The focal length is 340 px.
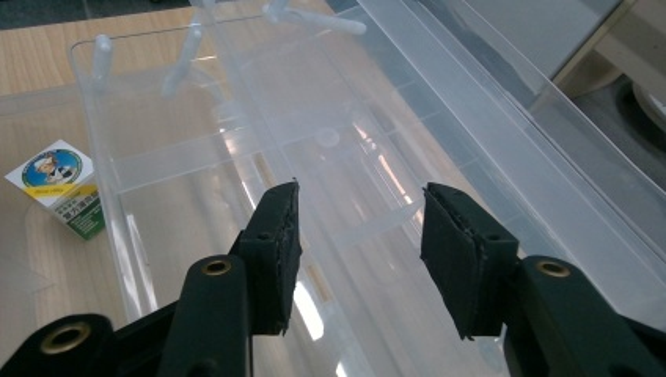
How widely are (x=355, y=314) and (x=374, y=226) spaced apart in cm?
8.7

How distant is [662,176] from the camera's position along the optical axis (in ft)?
3.961

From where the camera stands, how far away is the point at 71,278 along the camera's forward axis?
0.270 m

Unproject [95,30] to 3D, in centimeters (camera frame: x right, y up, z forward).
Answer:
(-29.2, 19.6, 41.8)

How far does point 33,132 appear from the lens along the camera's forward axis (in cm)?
33.3

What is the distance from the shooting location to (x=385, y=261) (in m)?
0.320

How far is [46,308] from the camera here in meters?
0.258

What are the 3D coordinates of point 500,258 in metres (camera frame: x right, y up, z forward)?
(0.035, -0.014, 0.070)

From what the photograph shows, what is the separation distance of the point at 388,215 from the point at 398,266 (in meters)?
0.052

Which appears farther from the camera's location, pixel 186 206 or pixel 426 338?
pixel 186 206

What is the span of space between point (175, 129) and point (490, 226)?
14.00 inches

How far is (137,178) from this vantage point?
324mm

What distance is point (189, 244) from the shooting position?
0.981 feet

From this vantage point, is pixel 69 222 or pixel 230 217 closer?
pixel 69 222

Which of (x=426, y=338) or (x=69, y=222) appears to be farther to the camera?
(x=426, y=338)

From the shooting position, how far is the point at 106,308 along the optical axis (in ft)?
0.863

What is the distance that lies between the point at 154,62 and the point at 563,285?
461 millimetres
